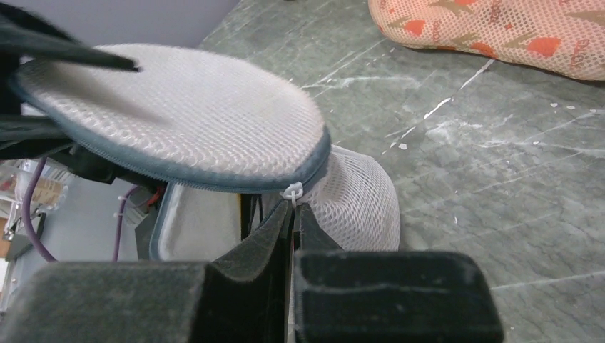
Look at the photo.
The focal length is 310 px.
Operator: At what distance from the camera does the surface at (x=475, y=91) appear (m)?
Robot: 0.284
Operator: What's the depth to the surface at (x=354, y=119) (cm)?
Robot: 34.7
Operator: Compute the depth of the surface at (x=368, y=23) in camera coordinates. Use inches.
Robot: 15.6
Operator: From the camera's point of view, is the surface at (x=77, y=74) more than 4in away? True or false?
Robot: true
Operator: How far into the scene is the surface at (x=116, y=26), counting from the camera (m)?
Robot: 0.589
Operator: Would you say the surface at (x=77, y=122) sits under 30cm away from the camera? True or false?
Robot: true
